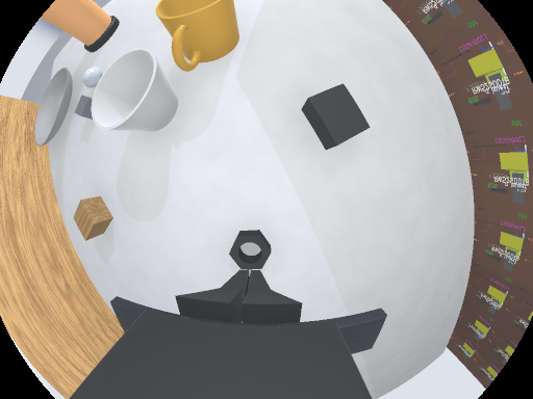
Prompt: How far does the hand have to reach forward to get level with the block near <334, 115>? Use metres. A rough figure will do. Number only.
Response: 0.06

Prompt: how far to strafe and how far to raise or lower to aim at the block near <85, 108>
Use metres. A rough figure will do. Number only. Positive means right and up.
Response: [-0.25, 0.18]

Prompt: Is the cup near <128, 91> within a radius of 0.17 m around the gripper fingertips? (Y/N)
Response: N

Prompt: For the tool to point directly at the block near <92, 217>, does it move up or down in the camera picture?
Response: up

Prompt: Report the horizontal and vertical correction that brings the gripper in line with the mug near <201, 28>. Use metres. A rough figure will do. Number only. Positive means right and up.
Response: [-0.05, 0.21]

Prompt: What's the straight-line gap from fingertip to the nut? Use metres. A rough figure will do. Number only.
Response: 0.09

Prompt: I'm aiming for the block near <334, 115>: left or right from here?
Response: right

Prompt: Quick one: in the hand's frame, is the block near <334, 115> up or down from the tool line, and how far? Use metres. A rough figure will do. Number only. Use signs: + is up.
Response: 0.12

